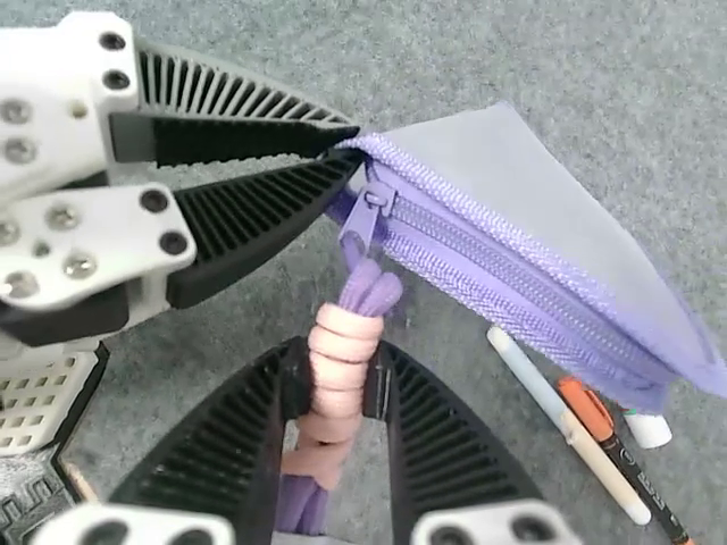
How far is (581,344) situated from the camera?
0.530ft

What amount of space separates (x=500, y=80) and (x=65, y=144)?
0.290 meters

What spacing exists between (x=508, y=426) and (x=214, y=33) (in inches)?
11.70

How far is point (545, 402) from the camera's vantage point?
0.966 ft

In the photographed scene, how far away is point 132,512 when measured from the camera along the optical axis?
0.230 feet

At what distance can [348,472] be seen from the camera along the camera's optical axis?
27.9 centimetres

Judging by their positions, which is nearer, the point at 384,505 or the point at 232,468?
the point at 232,468

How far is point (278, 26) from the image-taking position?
327 mm

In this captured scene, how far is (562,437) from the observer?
298 millimetres

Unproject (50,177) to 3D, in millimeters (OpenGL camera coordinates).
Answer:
(-68, 20, -107)

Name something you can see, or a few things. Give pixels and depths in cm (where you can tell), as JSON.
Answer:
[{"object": "slider", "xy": [370, 211]}, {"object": "white pen", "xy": [557, 397], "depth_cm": 29.5}]

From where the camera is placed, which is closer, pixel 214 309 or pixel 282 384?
pixel 282 384

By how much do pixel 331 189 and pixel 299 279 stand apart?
15.3cm

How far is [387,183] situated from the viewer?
16.0cm

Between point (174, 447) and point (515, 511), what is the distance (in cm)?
5.4

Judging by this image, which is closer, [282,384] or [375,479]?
[282,384]

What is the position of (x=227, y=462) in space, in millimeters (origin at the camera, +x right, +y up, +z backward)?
(-24, -30, -83)

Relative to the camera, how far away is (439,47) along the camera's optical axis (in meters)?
0.338
